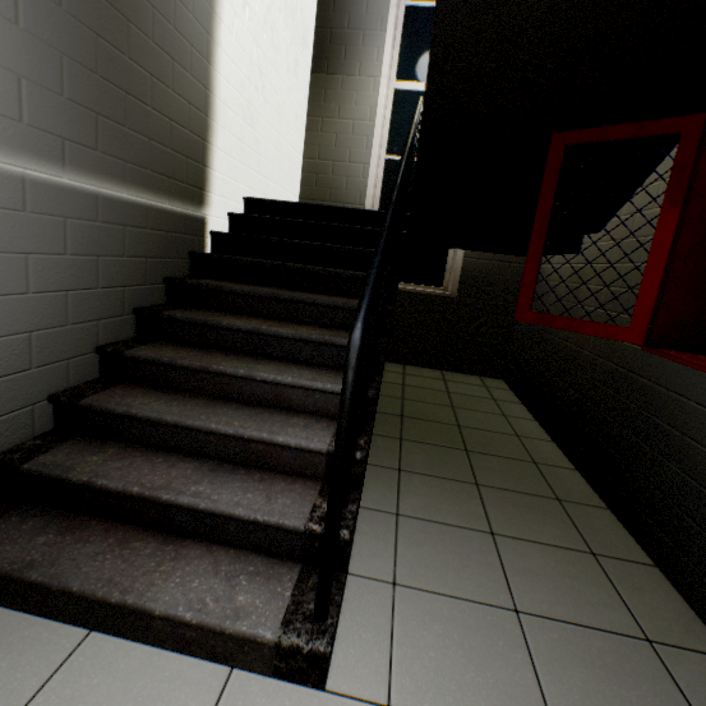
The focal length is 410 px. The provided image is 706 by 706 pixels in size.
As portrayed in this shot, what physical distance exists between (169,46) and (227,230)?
1343 mm

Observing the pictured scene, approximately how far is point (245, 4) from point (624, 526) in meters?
4.51

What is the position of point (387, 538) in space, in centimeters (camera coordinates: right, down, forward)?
(17, 91, 203)

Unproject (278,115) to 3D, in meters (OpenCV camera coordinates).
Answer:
(-0.77, -2.48, 4.21)

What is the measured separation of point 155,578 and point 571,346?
3.37 metres

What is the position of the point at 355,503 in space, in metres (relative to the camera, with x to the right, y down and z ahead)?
(0.01, 0.61, 1.67)

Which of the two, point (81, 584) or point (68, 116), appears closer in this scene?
point (81, 584)

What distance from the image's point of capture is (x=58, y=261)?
182 centimetres

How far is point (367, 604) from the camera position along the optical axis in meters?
1.63

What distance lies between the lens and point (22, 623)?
136cm

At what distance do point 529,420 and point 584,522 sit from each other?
169cm

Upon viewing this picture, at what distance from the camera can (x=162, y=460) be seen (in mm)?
1794

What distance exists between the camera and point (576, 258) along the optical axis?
3.64m

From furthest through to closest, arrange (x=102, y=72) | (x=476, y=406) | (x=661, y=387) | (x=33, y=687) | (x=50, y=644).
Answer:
1. (x=476, y=406)
2. (x=661, y=387)
3. (x=102, y=72)
4. (x=50, y=644)
5. (x=33, y=687)

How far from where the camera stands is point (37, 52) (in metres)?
1.57

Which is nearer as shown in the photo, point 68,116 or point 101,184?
point 68,116

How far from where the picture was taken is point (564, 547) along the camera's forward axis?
2.16m

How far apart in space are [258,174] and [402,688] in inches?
156

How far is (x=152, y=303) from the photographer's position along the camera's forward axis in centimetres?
256

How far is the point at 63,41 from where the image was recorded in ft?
5.47

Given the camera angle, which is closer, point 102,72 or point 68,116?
point 68,116

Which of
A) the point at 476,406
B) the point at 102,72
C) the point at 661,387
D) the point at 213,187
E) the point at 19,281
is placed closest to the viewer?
the point at 19,281

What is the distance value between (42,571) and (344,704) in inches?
42.1
